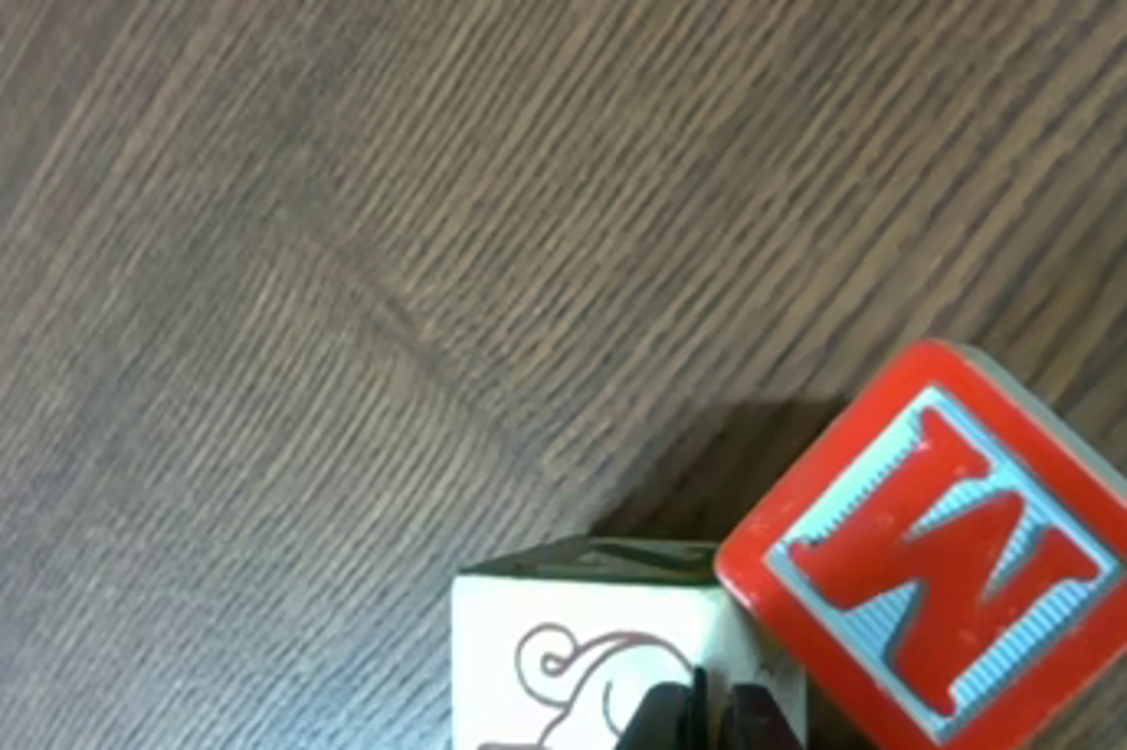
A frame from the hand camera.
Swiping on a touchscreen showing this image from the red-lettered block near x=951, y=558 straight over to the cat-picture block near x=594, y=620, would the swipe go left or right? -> Left.
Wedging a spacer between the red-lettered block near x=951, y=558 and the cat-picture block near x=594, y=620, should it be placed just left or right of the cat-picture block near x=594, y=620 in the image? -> Right.
